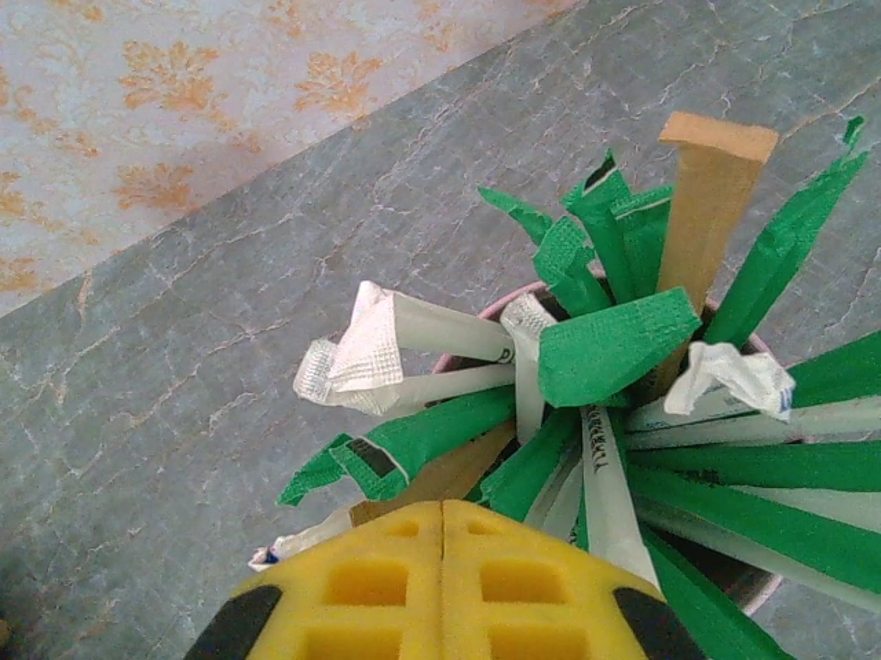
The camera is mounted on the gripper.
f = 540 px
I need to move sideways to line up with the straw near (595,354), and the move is 2 cm to the right.
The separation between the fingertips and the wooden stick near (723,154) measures 7 cm.
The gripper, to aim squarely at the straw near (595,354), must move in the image up.
